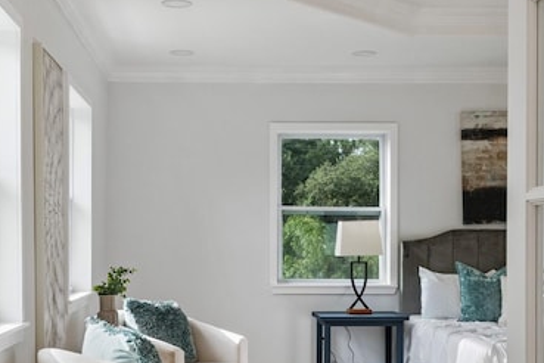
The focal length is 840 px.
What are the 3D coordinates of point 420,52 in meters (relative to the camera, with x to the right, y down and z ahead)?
(1.09, -0.94, 6.28)

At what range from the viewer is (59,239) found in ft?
14.0

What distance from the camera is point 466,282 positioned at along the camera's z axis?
6.31m

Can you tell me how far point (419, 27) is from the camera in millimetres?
5683

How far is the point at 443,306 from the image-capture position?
6473 mm

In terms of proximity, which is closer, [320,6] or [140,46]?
[320,6]

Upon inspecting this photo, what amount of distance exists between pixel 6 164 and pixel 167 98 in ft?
11.1

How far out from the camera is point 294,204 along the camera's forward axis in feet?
22.8

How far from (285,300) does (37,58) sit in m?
3.55

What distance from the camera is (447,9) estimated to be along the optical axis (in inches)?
220

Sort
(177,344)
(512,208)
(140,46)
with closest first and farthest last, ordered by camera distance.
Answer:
(512,208) < (177,344) < (140,46)

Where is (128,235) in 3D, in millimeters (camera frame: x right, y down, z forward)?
(-1149, 431, 6671)

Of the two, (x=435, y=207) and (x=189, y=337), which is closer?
(x=189, y=337)

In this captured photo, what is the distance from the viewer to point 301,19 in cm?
532

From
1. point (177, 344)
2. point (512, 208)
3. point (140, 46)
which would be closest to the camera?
point (512, 208)

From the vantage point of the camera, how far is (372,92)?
693cm

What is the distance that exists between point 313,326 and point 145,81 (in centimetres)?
240

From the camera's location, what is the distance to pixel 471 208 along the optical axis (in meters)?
6.92

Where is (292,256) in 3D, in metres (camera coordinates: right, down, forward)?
(0.17, 0.62, 6.92)

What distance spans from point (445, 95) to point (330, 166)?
109 cm

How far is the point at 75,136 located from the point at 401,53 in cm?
247

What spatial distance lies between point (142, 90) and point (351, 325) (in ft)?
8.19

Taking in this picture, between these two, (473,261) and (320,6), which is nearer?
(320,6)
